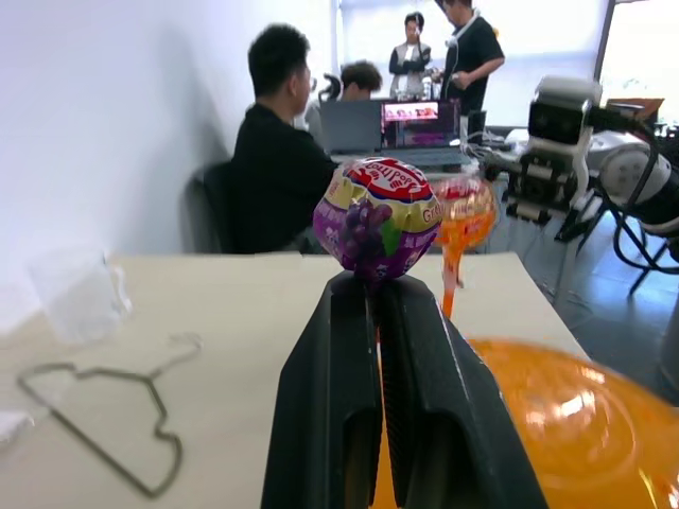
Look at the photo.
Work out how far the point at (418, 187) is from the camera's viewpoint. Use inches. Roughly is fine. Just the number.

3

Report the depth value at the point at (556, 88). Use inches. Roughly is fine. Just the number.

13

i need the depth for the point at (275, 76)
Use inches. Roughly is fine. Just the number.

43

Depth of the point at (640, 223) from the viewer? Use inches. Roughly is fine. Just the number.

16

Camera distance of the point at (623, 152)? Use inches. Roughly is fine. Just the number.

15

